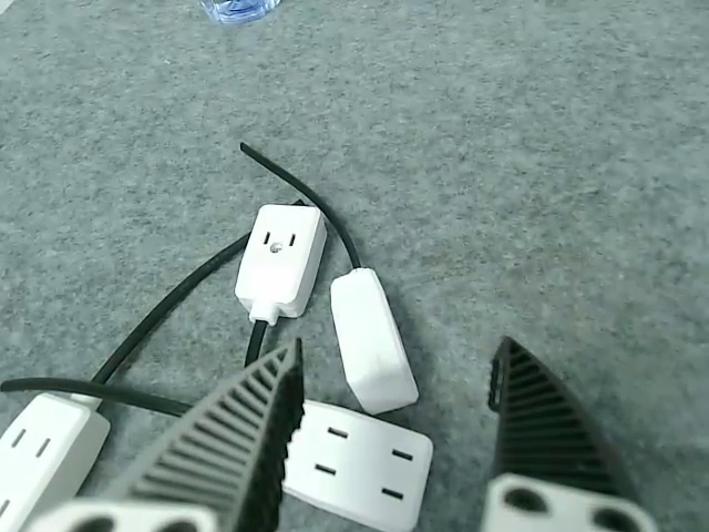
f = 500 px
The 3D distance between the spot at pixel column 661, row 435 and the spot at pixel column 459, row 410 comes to 7 cm.
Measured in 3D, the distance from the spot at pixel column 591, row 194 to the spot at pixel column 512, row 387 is 17 cm.
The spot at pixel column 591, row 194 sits 24 cm from the camera.
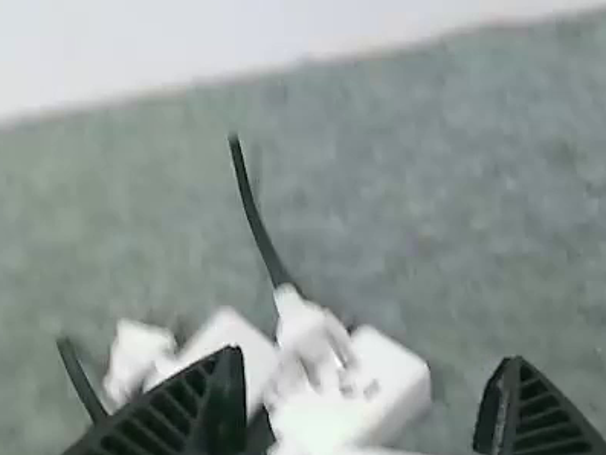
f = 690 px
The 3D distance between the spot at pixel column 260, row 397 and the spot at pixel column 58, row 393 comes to 8 cm.
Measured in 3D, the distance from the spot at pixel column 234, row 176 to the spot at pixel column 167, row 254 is 6 cm.
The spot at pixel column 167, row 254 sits 31 cm from the camera.
